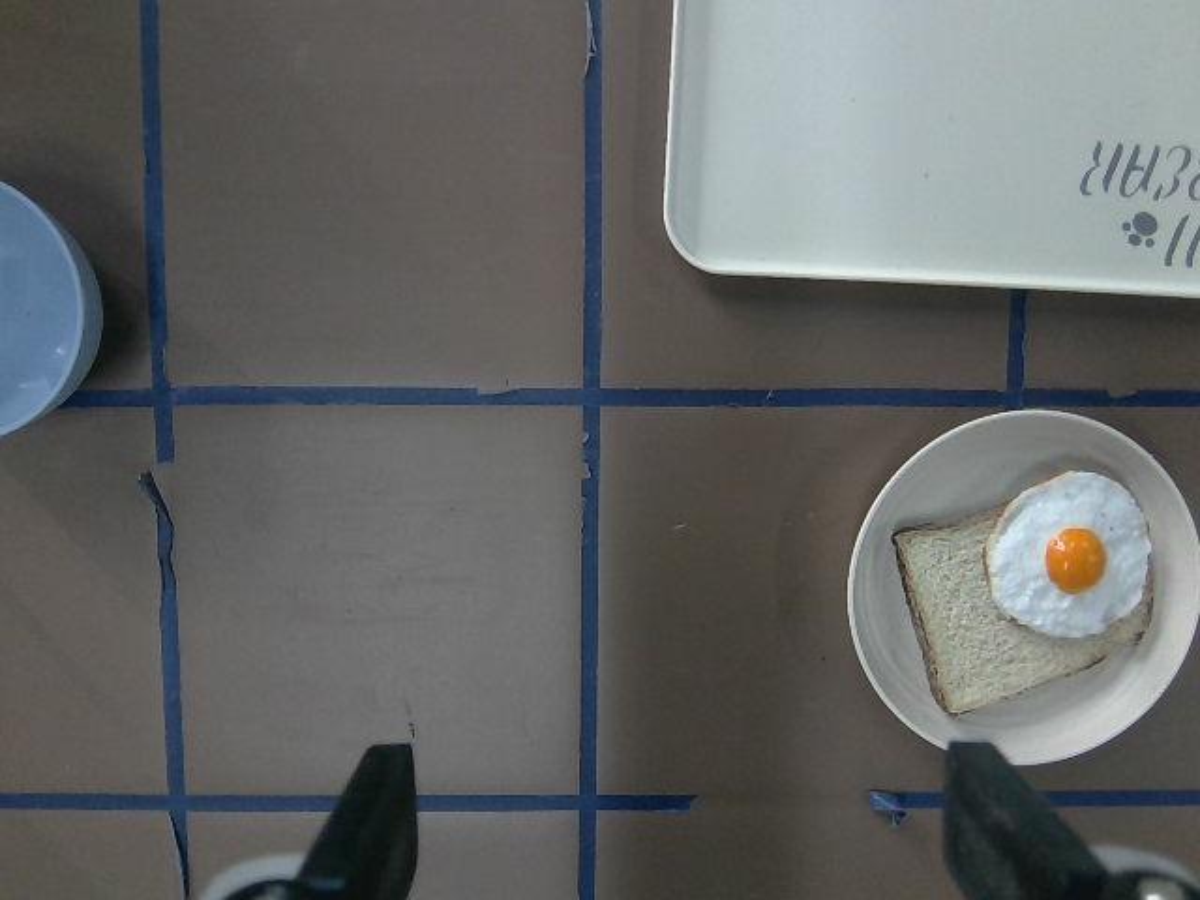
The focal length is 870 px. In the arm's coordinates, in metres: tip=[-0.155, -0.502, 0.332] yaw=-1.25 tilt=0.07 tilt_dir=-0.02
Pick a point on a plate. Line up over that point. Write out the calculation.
Plate: pixel (981, 464)
Going straight down, the gripper lands at: (617, 528)
Error right in the image ≈ 0.204 m
Error up in the image ≈ 0.033 m
Image right, in the arm's axes = (cos(yaw), sin(yaw)) = (cos(-1.25), sin(-1.25)) = (0.315, -0.949)
Image up, in the arm's axes = (-sin(yaw), cos(yaw)) = (0.949, 0.315)
Move = error right × image right + error up × image up = 0.204 × (0.315, -0.949) + 0.033 × (0.949, 0.315) = (0.096, -0.183) m
Target = tip + move = (-0.155, -0.502) + (0.096, -0.183) = (-0.059, -0.685) m
Distance to move = √(0.096² + (-0.183)²) = 0.207 m
Already lined up (within 0.02 m)? 0.207 ≥ 0.02, so no
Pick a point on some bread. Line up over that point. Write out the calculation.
Bread: pixel (985, 657)
Going straight down, the gripper lands at: (617, 528)
Error right in the image ≈ 0.204 m
Error up in the image ≈ -0.075 m
Image right, in the arm's axes = (cos(yaw), sin(yaw)) = (cos(-1.25), sin(-1.25)) = (0.315, -0.949)
Image up, in the arm's axes = (-sin(yaw), cos(yaw)) = (0.949, 0.315)
Move = error right × image right + error up × image up = 0.204 × (0.315, -0.949) + (-0.075) × (0.949, 0.315) = (-0.007, -0.217) m
Target = tip + move = (-0.155, -0.502) + (-0.007, -0.217) = (-0.162, -0.719) m
Distance to move = √((-0.007)² + (-0.217)²) = 0.217 m
Already lined up (within 0.02 m)? 0.217 ≥ 0.02, so no
